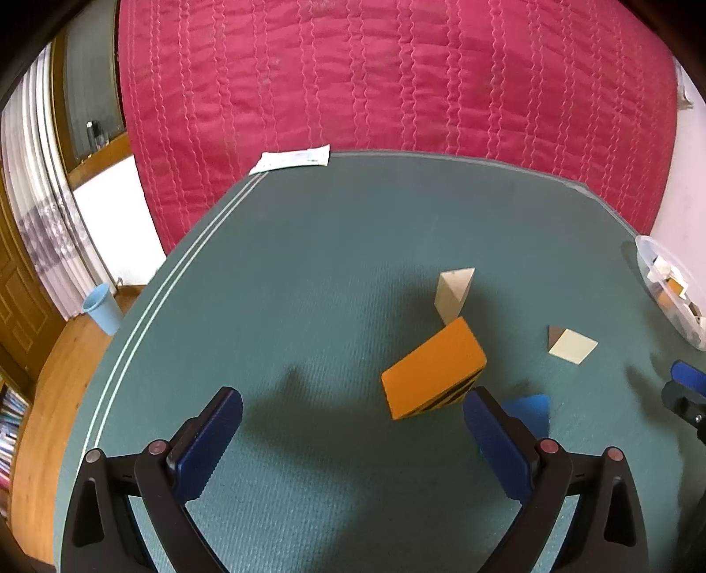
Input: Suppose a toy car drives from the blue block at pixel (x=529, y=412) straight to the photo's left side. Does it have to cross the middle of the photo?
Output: Yes.
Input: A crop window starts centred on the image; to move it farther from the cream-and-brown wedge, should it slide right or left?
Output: Left.
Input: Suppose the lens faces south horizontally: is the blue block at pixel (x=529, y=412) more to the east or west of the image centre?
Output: West.
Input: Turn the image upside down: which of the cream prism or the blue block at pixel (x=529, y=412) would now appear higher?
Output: The blue block.
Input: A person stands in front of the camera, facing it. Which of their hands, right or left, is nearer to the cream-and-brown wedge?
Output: Left.
